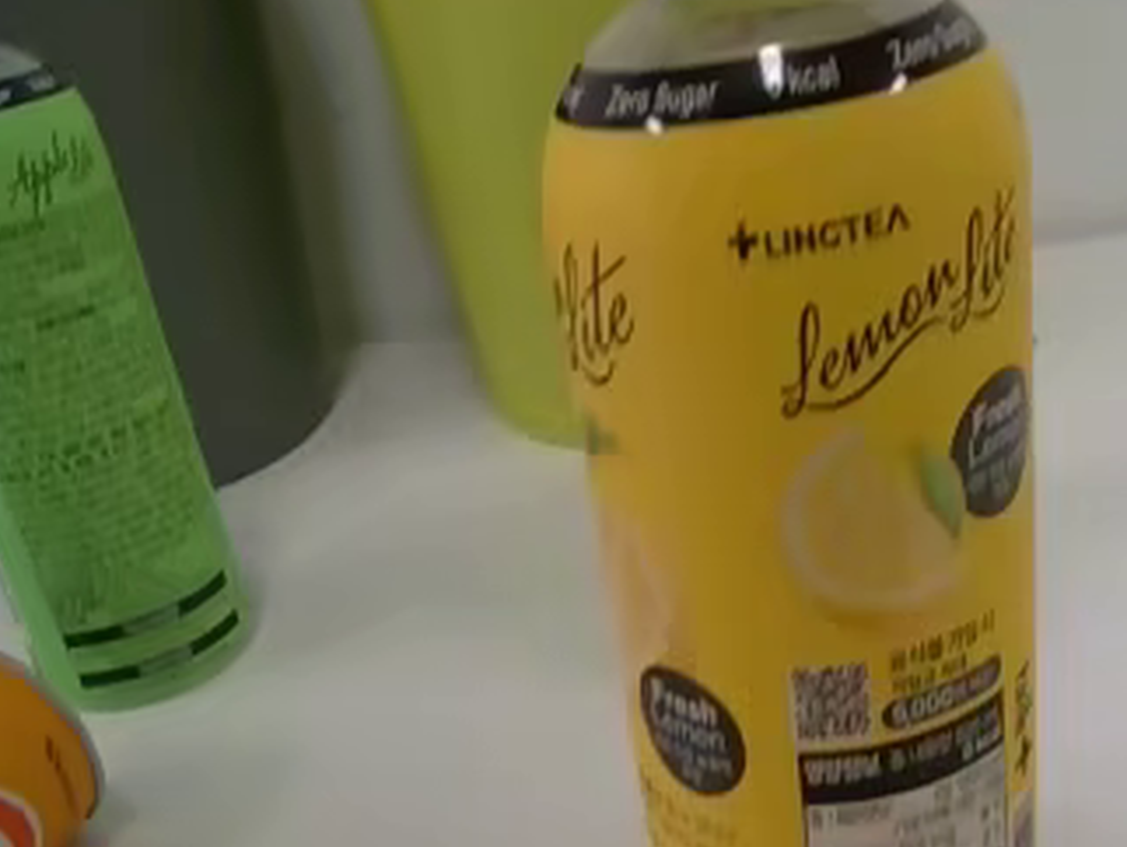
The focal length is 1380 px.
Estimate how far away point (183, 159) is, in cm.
46.8
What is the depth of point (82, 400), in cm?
34.6
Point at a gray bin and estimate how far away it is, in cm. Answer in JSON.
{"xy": [208, 148], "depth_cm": 47.6}
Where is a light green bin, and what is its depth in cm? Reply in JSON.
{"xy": [498, 78], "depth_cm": 43.3}
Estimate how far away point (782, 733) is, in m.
0.187
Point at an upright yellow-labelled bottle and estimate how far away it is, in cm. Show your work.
Pixel: (792, 463)
Edge pixels: (571, 393), (1029, 387)
Size in the image = sqrt((1029 - 571)^2 + (393 - 387)^2) = 458 px
Real size ≈ 5.9 cm
Depth = focal length * real size / size in the image = 1380 * 5.9 / 458 = 17.8 cm
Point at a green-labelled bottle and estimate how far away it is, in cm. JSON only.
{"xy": [40, 365], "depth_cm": 33.8}
